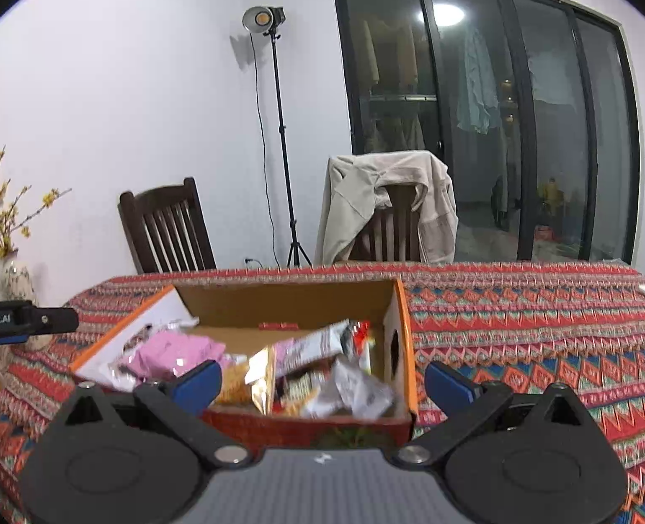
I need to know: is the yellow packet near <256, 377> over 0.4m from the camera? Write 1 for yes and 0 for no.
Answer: 0
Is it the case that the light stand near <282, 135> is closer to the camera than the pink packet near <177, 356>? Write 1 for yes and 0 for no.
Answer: 0
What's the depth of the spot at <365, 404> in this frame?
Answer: About 19.1cm
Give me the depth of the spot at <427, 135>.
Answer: About 181.8cm
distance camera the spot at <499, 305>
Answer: About 40.9cm
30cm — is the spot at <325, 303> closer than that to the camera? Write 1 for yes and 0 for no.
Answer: 0
